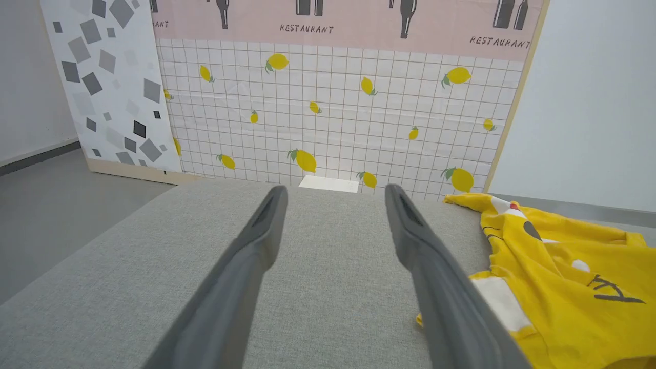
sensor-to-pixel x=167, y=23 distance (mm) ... 852
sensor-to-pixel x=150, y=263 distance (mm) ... 284
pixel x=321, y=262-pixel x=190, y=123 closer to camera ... pixel x=321, y=262
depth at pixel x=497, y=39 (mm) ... 716
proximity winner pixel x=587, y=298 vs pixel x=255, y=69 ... pixel x=587, y=298
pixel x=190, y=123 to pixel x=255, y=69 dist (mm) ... 366
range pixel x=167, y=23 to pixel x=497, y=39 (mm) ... 1075
